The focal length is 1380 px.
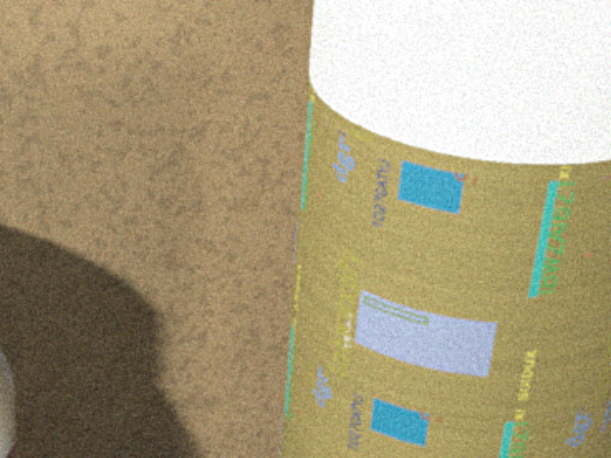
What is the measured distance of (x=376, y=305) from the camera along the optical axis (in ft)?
0.904

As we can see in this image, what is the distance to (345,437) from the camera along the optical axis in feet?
0.964

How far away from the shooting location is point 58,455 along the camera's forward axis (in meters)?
0.345

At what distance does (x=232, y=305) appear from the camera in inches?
14.00

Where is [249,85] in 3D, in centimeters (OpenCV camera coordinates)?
(-1.3, -3.4, 32.8)

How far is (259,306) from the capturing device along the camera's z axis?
1.184ft

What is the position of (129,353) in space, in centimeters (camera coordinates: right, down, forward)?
(-4.4, 3.1, 34.3)

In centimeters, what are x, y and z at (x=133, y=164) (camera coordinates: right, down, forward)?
(-4.0, -1.5, 31.9)

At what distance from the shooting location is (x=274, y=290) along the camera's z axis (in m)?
0.361

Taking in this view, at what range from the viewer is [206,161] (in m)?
0.330

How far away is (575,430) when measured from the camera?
28.9cm

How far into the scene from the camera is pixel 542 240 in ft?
0.857
